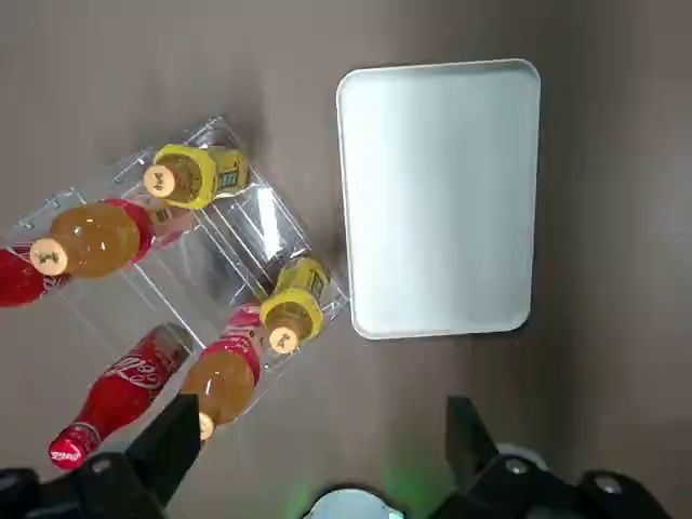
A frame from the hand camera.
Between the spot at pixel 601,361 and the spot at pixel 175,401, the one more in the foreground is the spot at pixel 175,401.
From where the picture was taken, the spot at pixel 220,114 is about 22.2 in away.
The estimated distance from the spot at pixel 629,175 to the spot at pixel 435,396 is 16.9 in.
